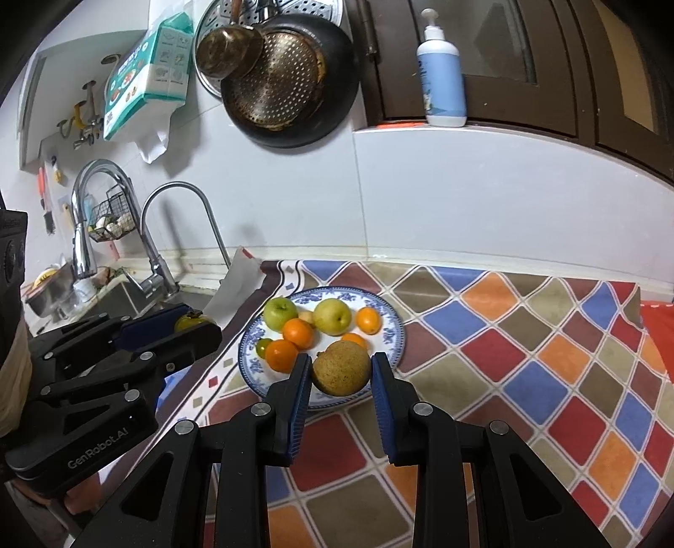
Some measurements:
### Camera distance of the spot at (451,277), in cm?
Roughly 35.7 cm

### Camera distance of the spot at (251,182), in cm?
Roughly 41.4 cm

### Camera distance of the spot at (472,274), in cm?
Roughly 34.4 cm

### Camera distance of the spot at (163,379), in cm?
Roughly 9.4 cm

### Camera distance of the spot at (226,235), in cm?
Roughly 50.9 cm

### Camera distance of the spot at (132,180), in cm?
Roughly 51.4 cm

